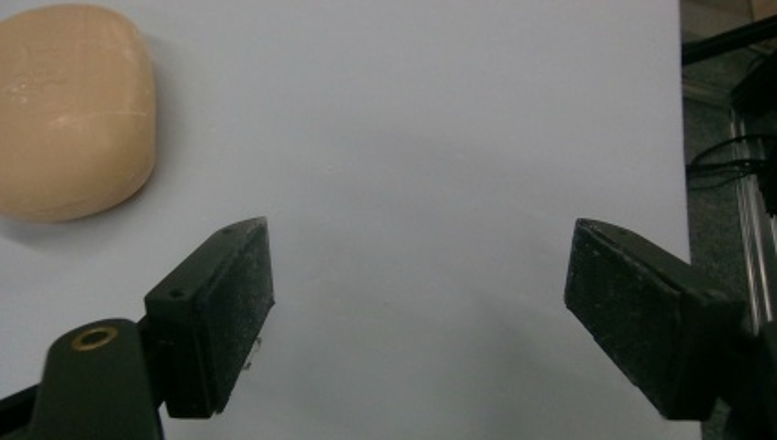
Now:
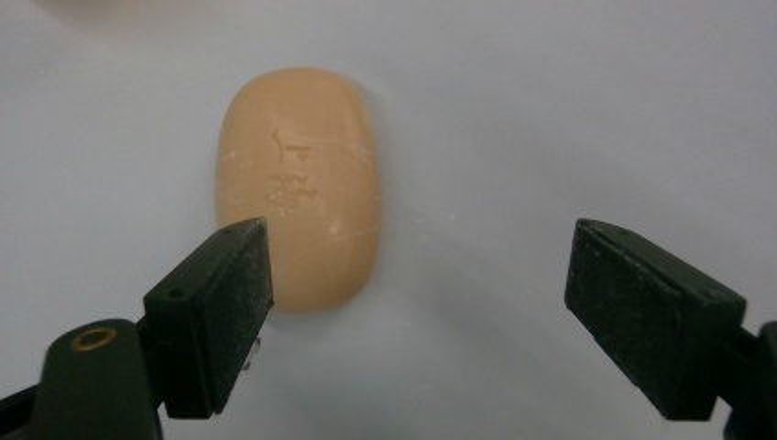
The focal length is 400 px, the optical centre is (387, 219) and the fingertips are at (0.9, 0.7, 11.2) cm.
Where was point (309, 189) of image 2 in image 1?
[58, 79]
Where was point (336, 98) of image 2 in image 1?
[100, 17]
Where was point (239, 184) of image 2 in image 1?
out of view
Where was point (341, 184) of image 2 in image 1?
[96, 73]
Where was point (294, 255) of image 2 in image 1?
[35, 135]
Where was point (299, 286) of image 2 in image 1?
[44, 168]
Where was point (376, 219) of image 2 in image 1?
[147, 108]
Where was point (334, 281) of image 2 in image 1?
[89, 159]
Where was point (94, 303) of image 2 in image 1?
out of view
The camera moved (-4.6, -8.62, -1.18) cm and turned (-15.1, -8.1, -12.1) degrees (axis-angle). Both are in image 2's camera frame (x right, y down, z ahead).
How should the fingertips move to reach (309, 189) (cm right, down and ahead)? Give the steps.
Same point in image 1: (58, 79)
Lens distortion: small
Corrected for the turn = (58, 79) rotated by (15.1, 8.1, 12.1) degrees = (150, -100)
Parallax in y = -100 - 189 = -289 px
Pixels from centre = -100 - 219 = -319 px
Depth = (focal length * move down - pixels from centre * move ahead) / parallax = (400 * (-8.62) - (-319) * (-1.18)) / (-289) = (-3448 - 376.42) / (-289) = -3824.42 / (-289) = 13.2 cm
Right of the camera = (x - centre x) * depth / focal length = (309 - 387) * 13.2 / 400 = -2.6 cm
Down from the camera = (y - centre y) * depth / focal length = (189 - 219) * 13.2 / 400 = -1.0 cm
Offset = (right, down, depth) - fingertips = (-2.6, -1.0, 13.2) - (0.9, 0.7, 11.2) = (-3.5, -1.7, 2.0) cm
Would closing now pinch that exact spot? no
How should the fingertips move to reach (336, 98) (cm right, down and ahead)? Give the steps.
Same point in image 1: (100, 17)
Lens distortion: small
Corrected for the turn = (100, 17) rotated by (15.1, 8.1, 12.1) degrees = (194, -174)
Parallax in y = -174 - 98 = -272 px
Pixels from centre = -174 - 219 = -393 px
Depth = (focal length * move down - pixels from centre * move ahead) / parallax = (400 * (-8.62) - (-393) * (-1.18)) / (-272) = (-3448 - 463.74) / (-272) = -3911.74 / (-272) = 14.4 cm
Right of the camera = (x - centre x) * depth / focal length = (336 - 387) * 14.4 / 400 = -1.8 cm
Down from the camera = (y - centre y) * depth / focal length = (98 - 219) * 14.4 / 400 = -4.4 cm
Offset = (right, down, depth) - fingertips = (-1.8, -4.4, 14.4) - (0.9, 0.7, 11.2) = (-2.7, -5.1, 3.2) cm
Would closing now pinch that exact spot? no
